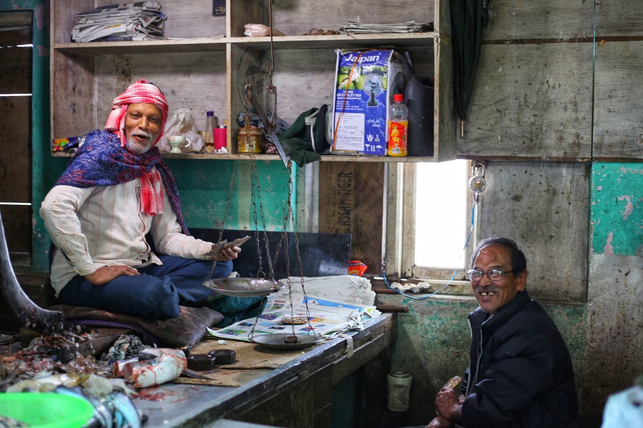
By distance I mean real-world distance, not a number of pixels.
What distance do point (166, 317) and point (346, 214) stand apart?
1422mm

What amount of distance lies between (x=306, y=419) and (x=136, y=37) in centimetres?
238

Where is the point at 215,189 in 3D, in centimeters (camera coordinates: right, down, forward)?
(-66, -15, 430)

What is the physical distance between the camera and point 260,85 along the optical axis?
4.14 metres

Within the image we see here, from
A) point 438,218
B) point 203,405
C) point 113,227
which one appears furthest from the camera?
point 438,218

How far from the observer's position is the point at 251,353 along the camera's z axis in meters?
2.98

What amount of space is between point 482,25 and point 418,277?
1.50 metres

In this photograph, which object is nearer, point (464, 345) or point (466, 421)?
point (466, 421)

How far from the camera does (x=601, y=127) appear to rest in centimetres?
370

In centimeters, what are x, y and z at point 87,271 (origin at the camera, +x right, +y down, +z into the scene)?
(-108, 26, 320)

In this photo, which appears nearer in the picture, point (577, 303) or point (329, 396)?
point (329, 396)

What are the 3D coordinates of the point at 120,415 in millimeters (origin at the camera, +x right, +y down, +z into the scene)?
(-591, 595, 2041)

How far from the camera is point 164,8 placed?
4309 mm

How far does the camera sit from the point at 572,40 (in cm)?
371

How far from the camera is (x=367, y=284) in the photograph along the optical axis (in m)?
3.96

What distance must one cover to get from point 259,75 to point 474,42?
4.13 feet

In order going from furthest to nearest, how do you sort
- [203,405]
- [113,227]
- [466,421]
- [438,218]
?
1. [438,218]
2. [113,227]
3. [466,421]
4. [203,405]

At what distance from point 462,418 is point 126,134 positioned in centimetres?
218

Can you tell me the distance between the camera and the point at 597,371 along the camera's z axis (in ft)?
12.4

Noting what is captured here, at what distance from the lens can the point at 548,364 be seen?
2629mm

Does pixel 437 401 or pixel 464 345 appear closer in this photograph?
pixel 437 401

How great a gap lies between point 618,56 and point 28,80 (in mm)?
3493

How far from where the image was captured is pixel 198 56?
427 centimetres
